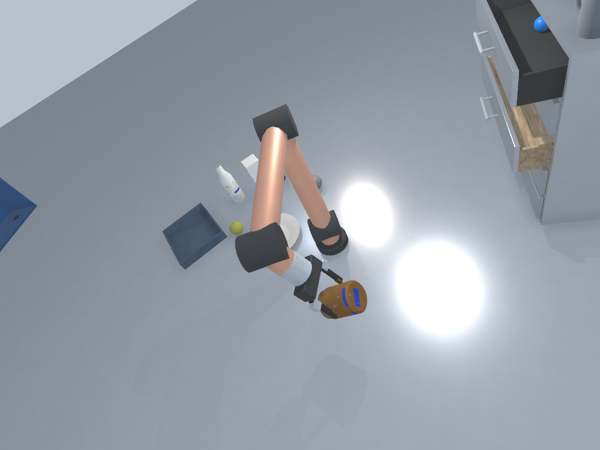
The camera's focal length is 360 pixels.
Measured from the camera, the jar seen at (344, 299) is 3.0 feet away.
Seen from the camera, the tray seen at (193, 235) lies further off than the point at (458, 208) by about 1.4 feet.
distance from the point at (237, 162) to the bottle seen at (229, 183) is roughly 1.2 feet
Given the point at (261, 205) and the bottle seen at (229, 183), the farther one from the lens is the bottle seen at (229, 183).
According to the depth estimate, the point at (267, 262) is 2.7 feet from the camera.
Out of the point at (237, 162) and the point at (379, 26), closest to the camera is the point at (237, 162).
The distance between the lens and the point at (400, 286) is 3.8 feet.
